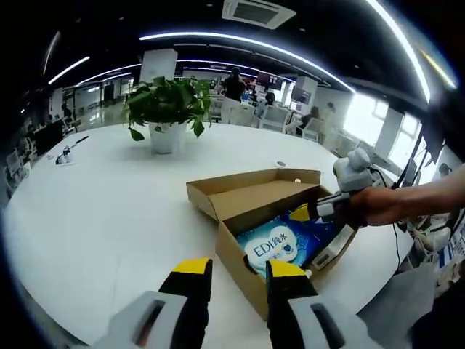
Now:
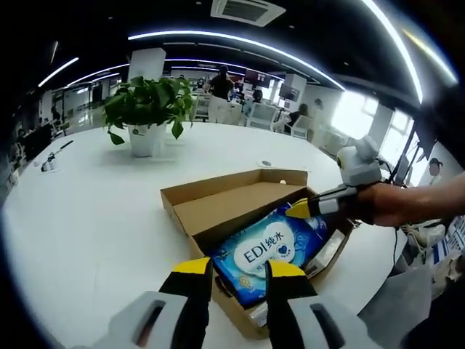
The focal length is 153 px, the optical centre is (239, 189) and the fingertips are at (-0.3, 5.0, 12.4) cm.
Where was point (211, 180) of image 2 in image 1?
[233, 176]
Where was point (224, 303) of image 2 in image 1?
[246, 282]
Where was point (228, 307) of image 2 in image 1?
[250, 285]
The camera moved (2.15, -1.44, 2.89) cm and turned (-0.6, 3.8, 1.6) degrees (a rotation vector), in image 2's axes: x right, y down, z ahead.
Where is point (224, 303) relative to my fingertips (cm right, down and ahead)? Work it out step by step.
Same point in image 1: (246, 282)
Lens distortion: too large to triangulate
Estimated depth ≈ 15.3 cm
Right of the camera ≈ -1.9 cm
Down from the camera ≈ 14.2 cm
From the fingertips = (right, down, depth) - fingertips = (-1.9, 14.2, 15.3) - (-0.3, 5.0, 12.4) = (-1.6, 9.2, 2.9) cm
Between the fingers? no
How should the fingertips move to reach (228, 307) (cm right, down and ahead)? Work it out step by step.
Same point in image 1: (250, 285)
Lens distortion: too large to triangulate
Estimated depth ≈ 14.7 cm
Right of the camera ≈ -1.4 cm
Down from the camera ≈ 14.3 cm
From the fingertips = (right, down, depth) - fingertips = (-1.4, 14.3, 14.7) - (-0.3, 5.0, 12.4) = (-1.1, 9.3, 2.3) cm
Between the fingers? no
